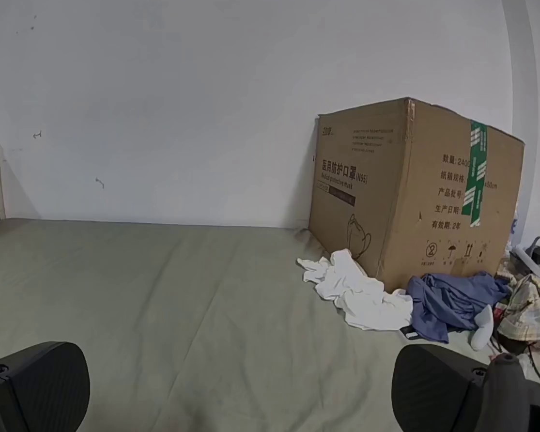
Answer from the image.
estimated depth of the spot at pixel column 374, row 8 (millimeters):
1026
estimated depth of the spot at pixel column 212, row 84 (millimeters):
1017
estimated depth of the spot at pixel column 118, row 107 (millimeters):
966
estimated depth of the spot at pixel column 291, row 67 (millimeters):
1053
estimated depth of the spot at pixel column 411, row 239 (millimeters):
627
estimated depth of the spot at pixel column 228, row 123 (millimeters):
1073
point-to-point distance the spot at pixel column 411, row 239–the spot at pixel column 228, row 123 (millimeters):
807
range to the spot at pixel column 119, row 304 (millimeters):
511
